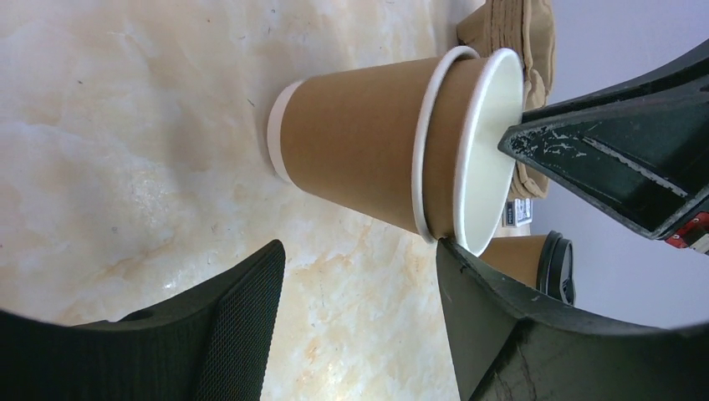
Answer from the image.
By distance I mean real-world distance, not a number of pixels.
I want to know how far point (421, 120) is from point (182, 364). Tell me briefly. Straight-line distance, point (421, 120) to point (182, 364): 99 millimeters.
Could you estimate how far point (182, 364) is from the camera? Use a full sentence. From the viewpoint of this photo, point (182, 364) is 63 millimeters away.
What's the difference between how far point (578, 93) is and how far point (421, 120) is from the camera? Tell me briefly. Relative to point (421, 120), point (578, 93) is further back by 465 millimeters.
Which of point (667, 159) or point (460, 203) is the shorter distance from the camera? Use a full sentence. Looking at point (667, 159) and point (460, 203), what sits nearer the lens is point (460, 203).
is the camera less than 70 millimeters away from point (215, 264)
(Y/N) N
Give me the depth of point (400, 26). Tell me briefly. The depth of point (400, 26) is 306 millimeters.
